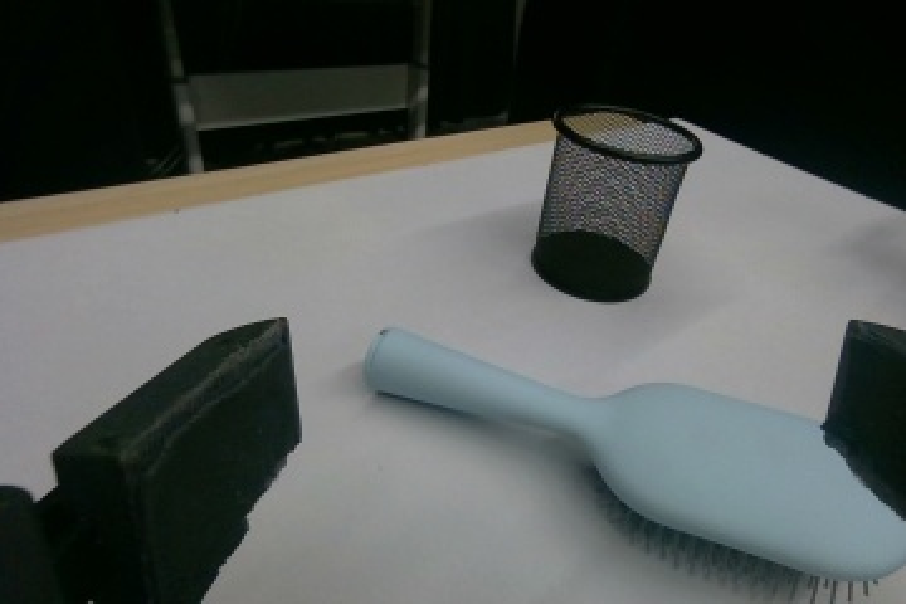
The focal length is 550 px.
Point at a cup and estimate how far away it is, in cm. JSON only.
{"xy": [615, 200], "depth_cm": 30.7}
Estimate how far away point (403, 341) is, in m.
0.247
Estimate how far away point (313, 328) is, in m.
0.288
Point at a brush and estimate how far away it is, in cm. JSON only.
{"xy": [683, 466], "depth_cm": 20.0}
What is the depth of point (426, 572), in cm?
19.3
